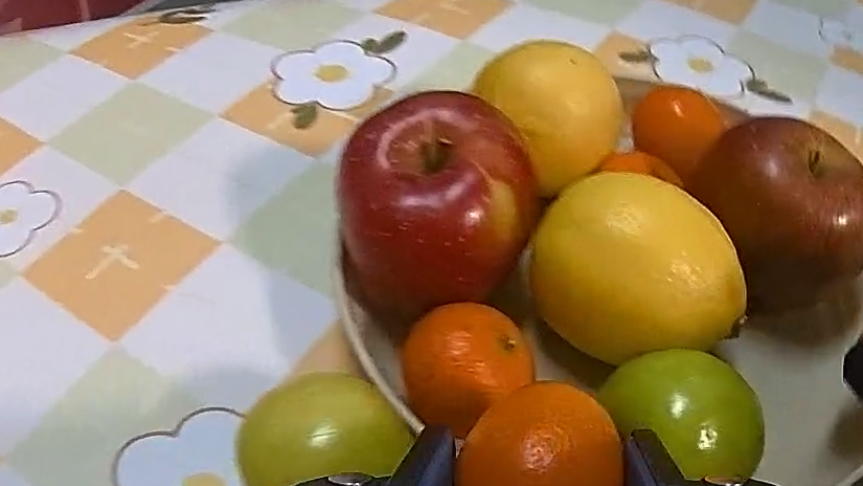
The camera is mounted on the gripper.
- Slicing the image top to bottom at a point between the small orange at (x=536, y=481) and the green apple at (x=686, y=396), would the green apple at (x=686, y=396) be in the left or right half?
= right
- When the green apple at (x=686, y=396) is pulled away from the small orange at (x=536, y=481), which side of the green apple at (x=686, y=396) goes last, right or left?
= left
- When rendering a z-buffer whose values increase with distance from the camera, which has the smaller value, the bright red apple at (x=436, y=193) or the small orange at (x=536, y=481)?
= the small orange
- Suppose a sound pulse were emitted from the camera. Which would it hit later, the bright red apple at (x=436, y=193) or the small orange at (x=536, y=481)?
= the bright red apple
